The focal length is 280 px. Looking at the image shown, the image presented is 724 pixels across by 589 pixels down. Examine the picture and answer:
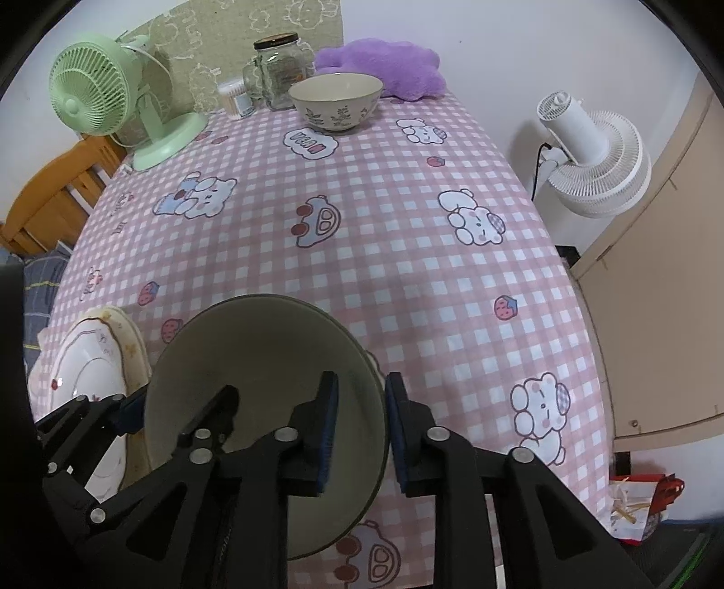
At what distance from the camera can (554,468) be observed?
0.160m

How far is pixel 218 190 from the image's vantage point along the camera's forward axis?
0.963ft

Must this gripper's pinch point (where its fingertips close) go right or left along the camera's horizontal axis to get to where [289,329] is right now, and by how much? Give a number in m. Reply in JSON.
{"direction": "left", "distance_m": 0.036}

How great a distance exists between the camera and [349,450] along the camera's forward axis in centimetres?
12.0

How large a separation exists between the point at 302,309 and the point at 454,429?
0.461 ft

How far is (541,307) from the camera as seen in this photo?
0.218 metres

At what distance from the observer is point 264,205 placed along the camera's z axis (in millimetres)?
275

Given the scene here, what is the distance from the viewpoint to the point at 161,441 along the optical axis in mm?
107

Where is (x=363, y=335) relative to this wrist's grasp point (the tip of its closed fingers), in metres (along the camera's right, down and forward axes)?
(0.002, -0.018, 0.084)

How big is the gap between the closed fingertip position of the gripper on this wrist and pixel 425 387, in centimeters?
8.4

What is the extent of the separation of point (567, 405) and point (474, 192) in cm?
24.1

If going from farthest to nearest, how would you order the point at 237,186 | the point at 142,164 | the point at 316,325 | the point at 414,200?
1. the point at 142,164
2. the point at 237,186
3. the point at 414,200
4. the point at 316,325

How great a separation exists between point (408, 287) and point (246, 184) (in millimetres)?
231

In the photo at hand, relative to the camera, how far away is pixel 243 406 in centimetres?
14.7

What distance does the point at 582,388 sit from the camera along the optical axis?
18.4 cm

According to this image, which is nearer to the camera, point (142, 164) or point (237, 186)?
point (237, 186)

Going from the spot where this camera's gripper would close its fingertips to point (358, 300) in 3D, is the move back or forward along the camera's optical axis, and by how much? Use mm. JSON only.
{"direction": "forward", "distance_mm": 96}

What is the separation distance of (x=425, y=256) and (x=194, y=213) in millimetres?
269

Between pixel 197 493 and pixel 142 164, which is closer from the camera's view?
pixel 197 493

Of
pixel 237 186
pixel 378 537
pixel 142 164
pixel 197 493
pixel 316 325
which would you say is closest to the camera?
pixel 197 493

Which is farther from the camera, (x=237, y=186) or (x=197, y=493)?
(x=237, y=186)

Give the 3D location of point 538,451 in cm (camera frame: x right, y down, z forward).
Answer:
(14.3, 11.2, 16.8)

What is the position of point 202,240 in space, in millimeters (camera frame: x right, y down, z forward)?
(-170, -76, 260)

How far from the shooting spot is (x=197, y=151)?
342mm

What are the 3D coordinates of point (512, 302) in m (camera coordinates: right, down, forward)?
(0.135, -0.007, 0.221)

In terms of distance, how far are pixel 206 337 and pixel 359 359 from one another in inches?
3.31

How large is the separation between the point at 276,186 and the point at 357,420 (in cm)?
27.2
